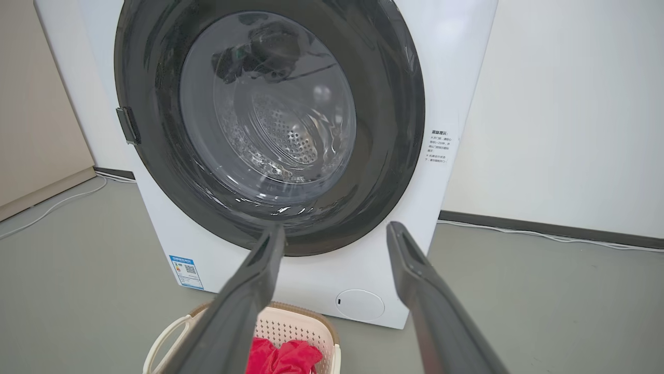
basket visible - Yes
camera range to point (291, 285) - 63.5 cm
